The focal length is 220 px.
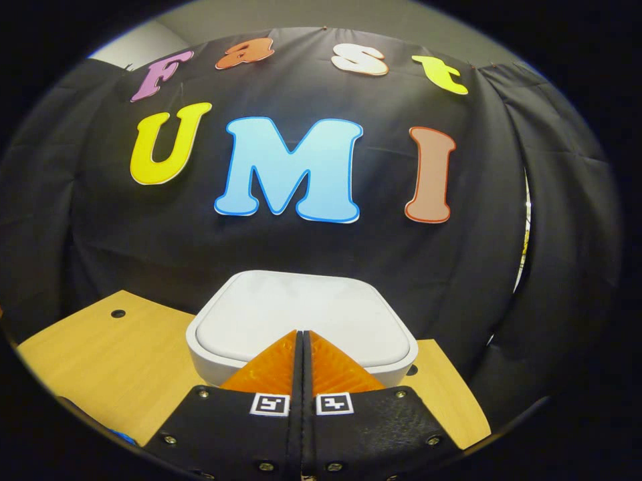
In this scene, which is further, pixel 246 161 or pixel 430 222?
pixel 430 222

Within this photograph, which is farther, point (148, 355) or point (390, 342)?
point (148, 355)

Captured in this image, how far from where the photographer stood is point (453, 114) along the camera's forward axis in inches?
18.14

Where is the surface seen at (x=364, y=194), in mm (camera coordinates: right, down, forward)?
(107, -125, 496)

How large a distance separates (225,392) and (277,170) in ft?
1.601

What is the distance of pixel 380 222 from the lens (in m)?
0.522

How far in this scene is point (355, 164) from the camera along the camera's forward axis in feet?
1.574

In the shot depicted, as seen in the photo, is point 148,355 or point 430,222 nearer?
point 148,355

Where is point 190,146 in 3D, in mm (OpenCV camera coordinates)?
(-355, -305, 461)

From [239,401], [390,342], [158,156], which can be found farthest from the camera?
[158,156]

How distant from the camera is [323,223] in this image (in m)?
0.503

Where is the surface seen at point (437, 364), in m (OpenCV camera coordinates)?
(0.332, 0.377, 0.425)

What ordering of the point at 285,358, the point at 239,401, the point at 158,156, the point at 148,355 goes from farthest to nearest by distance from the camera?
the point at 158,156, the point at 148,355, the point at 285,358, the point at 239,401

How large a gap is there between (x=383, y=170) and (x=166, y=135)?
64.9 centimetres

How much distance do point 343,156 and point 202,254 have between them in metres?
0.466

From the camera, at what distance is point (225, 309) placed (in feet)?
0.613

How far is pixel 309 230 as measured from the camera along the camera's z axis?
50.5cm

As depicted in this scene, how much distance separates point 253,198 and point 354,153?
27.3cm

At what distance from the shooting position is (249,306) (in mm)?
203

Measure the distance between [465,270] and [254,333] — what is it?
2.107 feet

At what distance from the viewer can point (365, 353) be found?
145 mm

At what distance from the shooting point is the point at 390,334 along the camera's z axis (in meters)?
0.175

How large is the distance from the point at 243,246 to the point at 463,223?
2.064ft
